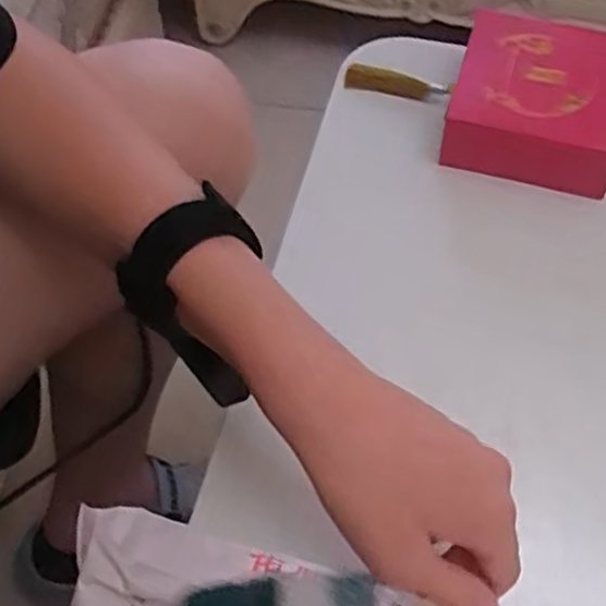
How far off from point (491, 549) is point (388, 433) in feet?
0.224

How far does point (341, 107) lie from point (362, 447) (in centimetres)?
32.9

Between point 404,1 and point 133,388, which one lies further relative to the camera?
point 404,1

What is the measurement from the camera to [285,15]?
1051 mm

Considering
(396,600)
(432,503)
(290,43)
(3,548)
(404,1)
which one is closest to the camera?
(432,503)

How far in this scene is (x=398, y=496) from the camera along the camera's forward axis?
0.294 metres

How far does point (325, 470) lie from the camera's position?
29.4 cm

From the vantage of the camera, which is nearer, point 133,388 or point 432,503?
point 432,503

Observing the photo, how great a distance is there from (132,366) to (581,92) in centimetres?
34.8

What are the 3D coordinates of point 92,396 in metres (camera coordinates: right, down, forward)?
(-0.147, 0.065, 0.527)

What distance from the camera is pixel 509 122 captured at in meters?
0.481

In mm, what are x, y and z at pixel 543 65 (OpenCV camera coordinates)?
(163, -160, 500)

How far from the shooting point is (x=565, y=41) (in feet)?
1.667

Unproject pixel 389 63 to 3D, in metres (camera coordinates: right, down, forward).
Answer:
(0.065, -0.179, 0.559)

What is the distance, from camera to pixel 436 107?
53.7 cm

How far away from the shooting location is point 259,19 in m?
1.063

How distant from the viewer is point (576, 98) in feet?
1.583

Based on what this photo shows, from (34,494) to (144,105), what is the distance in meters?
0.523

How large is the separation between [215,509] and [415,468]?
137mm

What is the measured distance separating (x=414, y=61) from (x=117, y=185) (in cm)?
29.4

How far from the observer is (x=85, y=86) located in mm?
351

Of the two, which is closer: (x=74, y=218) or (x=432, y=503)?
(x=432, y=503)

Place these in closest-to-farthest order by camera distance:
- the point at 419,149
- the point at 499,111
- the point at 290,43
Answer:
the point at 499,111 → the point at 419,149 → the point at 290,43
